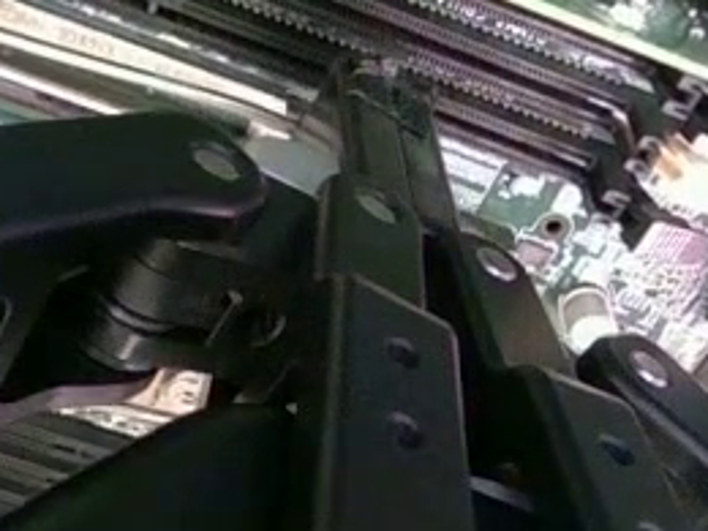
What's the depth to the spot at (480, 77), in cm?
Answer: Roughly 15.8 centimetres from the viewpoint.
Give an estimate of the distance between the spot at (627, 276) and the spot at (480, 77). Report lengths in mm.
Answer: Around 48 millimetres, point to point.
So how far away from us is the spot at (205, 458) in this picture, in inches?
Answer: Close to 3.2 inches.
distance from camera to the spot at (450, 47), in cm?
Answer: Its depth is about 15.7 centimetres.
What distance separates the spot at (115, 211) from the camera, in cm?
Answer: It's roughly 9.8 centimetres from the lens.
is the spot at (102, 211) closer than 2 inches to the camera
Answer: No
